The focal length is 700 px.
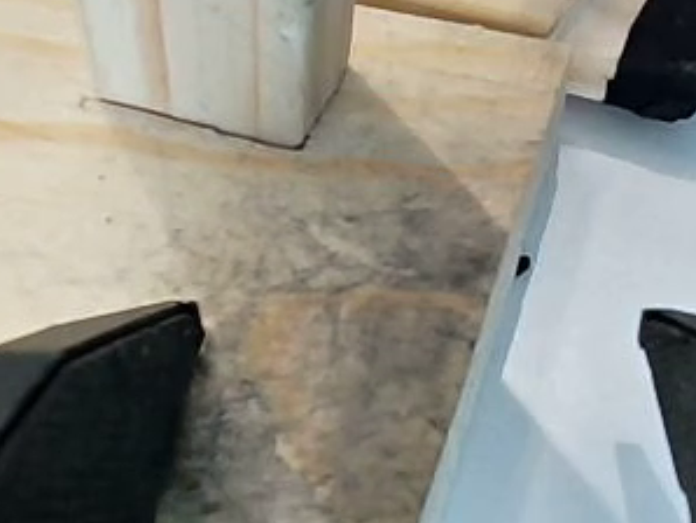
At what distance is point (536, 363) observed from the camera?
13.0cm

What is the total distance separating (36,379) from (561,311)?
9.6cm

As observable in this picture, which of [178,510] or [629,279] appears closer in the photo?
[178,510]

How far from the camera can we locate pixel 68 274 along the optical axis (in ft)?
0.365

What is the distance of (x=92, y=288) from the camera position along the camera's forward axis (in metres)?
0.109

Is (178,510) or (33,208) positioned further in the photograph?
(33,208)

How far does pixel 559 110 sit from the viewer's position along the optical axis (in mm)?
127

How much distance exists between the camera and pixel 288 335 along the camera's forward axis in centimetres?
10.2

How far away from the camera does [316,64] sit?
0.114 m

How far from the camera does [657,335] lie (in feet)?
0.289

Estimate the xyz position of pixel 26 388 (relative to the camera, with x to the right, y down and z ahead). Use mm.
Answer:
(-29, 12, 68)

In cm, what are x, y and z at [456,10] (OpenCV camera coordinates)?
(2.4, -5.4, 15.3)

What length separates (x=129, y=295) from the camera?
0.108 metres

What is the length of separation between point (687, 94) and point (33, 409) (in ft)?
0.441

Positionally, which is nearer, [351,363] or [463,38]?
[351,363]

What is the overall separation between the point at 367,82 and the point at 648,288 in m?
0.068

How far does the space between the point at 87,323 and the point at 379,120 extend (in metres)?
0.060

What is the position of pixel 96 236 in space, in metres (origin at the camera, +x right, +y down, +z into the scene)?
(-0.039, -0.004, 0.114)

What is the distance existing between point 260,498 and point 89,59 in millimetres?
80

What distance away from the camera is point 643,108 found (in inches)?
5.86
